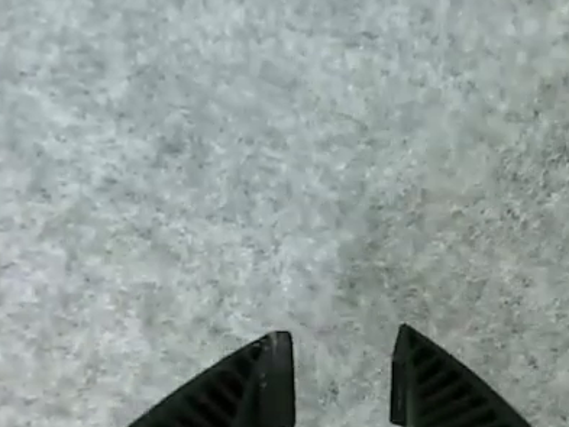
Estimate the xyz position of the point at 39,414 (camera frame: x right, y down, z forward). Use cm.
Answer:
(-5.2, 4.3, 14.1)

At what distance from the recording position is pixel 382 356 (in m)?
0.143

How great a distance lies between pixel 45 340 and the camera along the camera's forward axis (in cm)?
13.9

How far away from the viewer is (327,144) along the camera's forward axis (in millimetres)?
134

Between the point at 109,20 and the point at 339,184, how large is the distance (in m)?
0.054

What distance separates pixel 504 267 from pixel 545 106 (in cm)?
3.5

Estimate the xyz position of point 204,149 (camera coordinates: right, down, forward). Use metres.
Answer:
(-0.016, -0.013, 0.133)

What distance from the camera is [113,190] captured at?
0.134 meters

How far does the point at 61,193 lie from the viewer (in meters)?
0.134

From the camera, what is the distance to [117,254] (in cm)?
13.6

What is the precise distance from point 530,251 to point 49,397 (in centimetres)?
10.7

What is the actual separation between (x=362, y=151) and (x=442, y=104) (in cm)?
1.9

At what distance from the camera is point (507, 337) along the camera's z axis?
5.66 inches

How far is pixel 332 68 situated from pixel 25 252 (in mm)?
72

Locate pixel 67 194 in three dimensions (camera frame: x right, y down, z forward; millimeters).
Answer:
(-43, -4, 134)

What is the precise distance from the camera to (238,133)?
0.133 m

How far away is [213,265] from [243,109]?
0.033 metres

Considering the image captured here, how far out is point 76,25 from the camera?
12.8 centimetres
